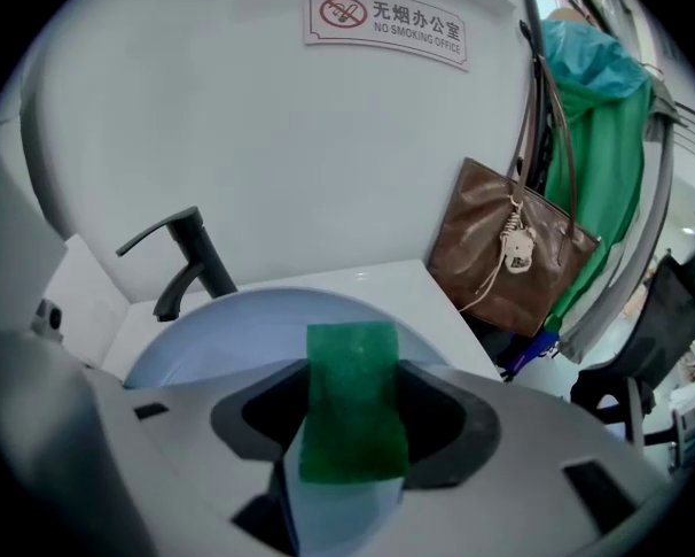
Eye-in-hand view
farther target (point column 420, row 273, the wall at pixel column 265, row 156) - point column 420, row 273
farther target (point column 195, row 223, point column 358, row 144) - point column 358, row 144
farther target (point column 396, row 159, point column 266, row 149) - point column 396, row 159
point column 390, row 147 depth from viewpoint - 0.224 meters
spatial distance point column 396, row 159 to the wall at pixel column 265, row 156 - 0.199 meters
point column 328, row 130 distance to camera - 0.200 meters
point column 390, row 147 / point column 358, row 144 distance - 0.050 meters
